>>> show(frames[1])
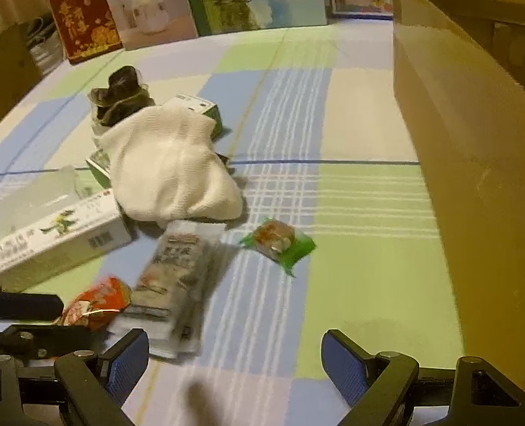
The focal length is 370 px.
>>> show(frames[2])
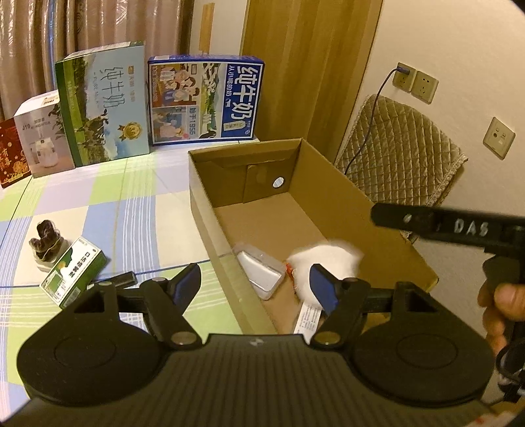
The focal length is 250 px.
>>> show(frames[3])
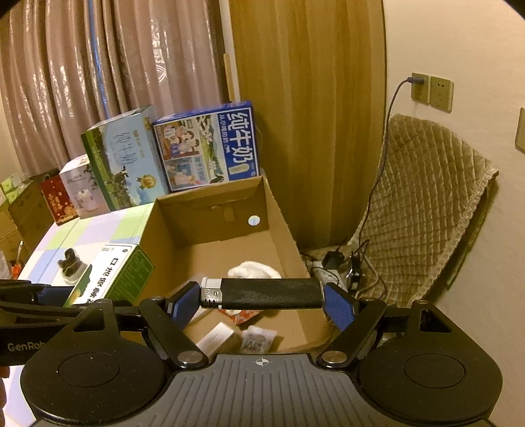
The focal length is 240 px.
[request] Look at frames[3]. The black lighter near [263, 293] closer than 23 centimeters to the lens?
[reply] yes
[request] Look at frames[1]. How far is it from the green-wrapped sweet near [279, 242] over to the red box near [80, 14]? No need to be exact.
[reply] ~56 centimeters
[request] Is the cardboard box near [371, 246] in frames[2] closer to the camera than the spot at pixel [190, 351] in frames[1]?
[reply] no
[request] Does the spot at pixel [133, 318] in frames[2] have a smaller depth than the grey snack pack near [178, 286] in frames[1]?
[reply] no
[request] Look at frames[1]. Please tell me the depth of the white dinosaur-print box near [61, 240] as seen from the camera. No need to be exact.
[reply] ~24 centimeters
